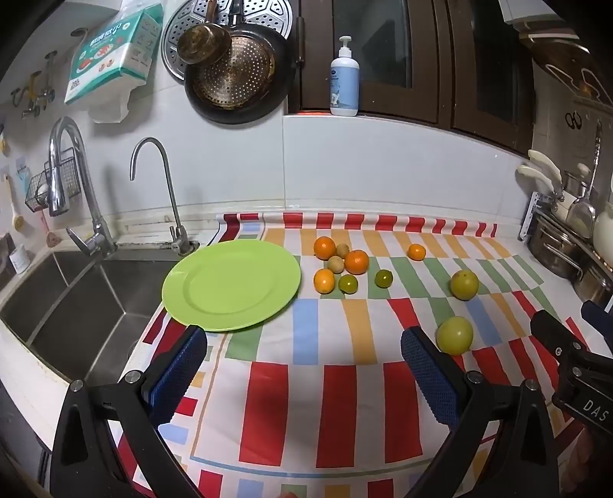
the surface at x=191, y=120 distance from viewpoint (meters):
0.41
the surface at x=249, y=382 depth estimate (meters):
0.22
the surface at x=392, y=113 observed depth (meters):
0.45
